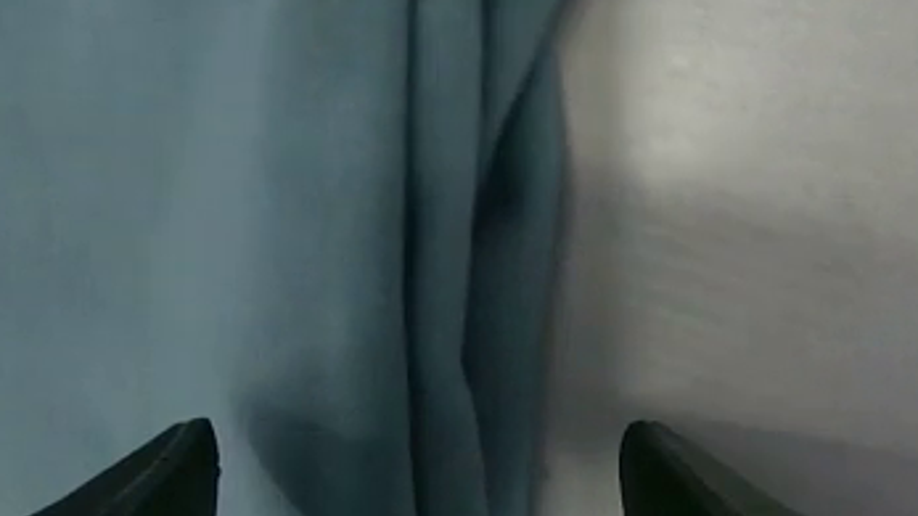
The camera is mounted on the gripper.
Query: Is the pointing axis of your fingers within 0.034 m of the blue cloth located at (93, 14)?
Result: No.
Query: How far does the arm still need to advance before the fingertips are even with the blue cloth? (in m) Roughly is fine. Number only.
Result: 0.06
